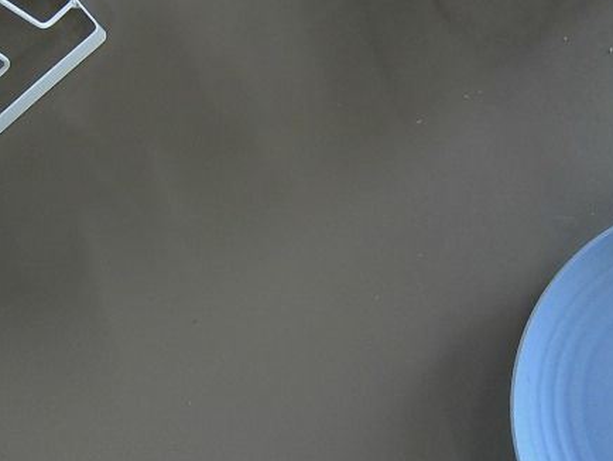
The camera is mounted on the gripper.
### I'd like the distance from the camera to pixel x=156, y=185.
~401 mm

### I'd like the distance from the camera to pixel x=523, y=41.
~395 mm

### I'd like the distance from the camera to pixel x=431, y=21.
~400 mm

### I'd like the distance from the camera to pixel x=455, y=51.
~397 mm

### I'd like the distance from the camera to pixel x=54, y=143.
~409 mm

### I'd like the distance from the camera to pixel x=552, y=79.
~391 mm

